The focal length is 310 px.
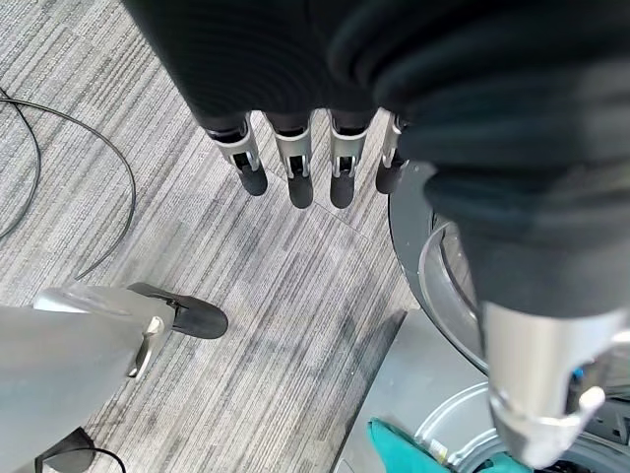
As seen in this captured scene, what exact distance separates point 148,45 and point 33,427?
58.4cm

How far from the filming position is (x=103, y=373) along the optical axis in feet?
0.679

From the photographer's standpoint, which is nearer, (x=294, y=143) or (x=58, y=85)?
(x=294, y=143)

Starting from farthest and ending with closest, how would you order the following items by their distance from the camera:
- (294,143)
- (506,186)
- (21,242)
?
(21,242)
(294,143)
(506,186)

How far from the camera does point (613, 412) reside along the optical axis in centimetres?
33.3

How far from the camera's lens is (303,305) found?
64.1 cm

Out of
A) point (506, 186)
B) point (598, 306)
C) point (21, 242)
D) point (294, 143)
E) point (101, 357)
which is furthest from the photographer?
point (21, 242)

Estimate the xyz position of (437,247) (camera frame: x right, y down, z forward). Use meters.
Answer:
(0.128, -0.006, 0.342)

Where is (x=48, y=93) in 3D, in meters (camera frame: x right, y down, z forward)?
(-0.416, -0.244, 0.467)

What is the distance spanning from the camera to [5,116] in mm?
449

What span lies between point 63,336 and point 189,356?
1.327 feet

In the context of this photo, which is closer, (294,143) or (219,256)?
(294,143)

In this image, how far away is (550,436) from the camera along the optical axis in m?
0.098

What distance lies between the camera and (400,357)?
687mm

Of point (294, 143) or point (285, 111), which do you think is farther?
point (294, 143)

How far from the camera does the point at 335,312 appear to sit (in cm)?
67.4

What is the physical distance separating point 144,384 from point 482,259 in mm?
617

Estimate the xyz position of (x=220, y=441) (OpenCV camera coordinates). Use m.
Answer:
(-0.194, 0.357, 0.586)

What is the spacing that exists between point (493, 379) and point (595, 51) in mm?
84

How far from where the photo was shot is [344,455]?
2.134ft

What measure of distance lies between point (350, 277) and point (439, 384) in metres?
0.270

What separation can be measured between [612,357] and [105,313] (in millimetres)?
456

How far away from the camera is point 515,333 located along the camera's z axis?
0.249ft
